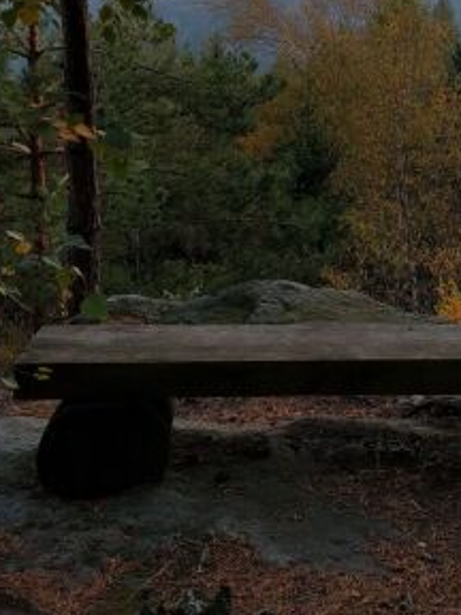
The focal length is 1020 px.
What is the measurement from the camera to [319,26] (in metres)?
31.0

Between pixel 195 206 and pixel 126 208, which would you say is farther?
pixel 195 206

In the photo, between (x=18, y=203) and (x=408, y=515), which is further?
(x=18, y=203)

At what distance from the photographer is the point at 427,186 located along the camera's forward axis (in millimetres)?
22159

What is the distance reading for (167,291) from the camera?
12.6 m

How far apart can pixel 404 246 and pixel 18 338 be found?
45.6 ft

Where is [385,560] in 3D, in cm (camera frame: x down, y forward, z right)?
(76, 319, 48)

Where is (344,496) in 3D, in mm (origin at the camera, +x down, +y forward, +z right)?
(653, 3647, 404)

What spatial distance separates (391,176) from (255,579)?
19.4 metres

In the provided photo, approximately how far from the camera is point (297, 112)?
22749mm

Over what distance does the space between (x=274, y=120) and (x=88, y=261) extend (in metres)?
17.8

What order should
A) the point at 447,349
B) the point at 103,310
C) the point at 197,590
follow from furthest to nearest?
the point at 447,349 > the point at 197,590 > the point at 103,310

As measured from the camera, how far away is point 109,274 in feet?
42.3

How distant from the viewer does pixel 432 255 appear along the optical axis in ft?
72.1

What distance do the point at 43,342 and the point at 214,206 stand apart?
1125cm

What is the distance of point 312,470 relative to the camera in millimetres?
3846

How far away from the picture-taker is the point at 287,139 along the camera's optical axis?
68.5ft

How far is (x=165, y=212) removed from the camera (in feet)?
49.5

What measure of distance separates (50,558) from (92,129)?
6.14ft

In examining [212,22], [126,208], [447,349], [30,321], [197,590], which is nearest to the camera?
[197,590]

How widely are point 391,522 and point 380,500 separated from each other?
0.17 meters

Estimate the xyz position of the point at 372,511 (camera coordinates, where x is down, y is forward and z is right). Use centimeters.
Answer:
(68, 353, 49)

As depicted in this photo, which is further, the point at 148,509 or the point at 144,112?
the point at 144,112
